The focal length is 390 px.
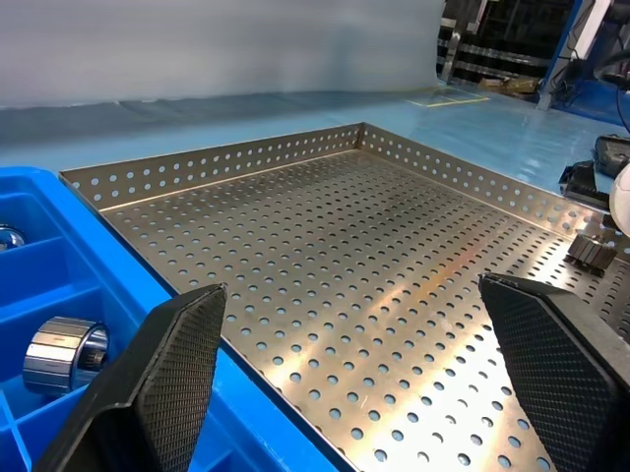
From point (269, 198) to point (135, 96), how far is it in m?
0.366

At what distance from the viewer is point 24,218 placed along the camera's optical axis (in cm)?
26.0

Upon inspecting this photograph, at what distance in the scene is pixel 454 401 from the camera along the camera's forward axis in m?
0.234

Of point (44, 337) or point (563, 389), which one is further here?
point (44, 337)

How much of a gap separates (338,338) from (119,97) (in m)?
0.557

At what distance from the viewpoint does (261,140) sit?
1.516 ft

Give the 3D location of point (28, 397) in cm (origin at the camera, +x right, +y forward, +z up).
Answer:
(-14.1, 18.8, -7.8)

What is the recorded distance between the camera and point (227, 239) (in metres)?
0.342

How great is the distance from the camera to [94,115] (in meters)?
0.548

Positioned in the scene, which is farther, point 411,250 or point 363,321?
point 411,250

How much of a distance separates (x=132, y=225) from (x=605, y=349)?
346mm

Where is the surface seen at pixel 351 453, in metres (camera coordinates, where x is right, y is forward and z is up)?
(0.019, 0.197, -0.110)

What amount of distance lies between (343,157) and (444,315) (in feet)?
1.056

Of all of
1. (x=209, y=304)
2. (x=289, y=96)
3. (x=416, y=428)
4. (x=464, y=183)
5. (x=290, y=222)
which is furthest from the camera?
(x=289, y=96)

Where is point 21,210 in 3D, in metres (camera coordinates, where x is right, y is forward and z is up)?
(-0.198, 0.259, 0.019)

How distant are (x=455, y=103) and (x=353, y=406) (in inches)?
38.64

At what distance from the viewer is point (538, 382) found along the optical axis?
78 millimetres

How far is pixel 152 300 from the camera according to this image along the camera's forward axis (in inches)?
6.86

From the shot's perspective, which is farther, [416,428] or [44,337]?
[416,428]

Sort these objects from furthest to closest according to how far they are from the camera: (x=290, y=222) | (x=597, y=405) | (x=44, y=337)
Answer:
(x=290, y=222)
(x=44, y=337)
(x=597, y=405)

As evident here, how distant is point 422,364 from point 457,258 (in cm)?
14.9

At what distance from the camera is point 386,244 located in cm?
37.5

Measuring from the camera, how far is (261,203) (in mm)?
408
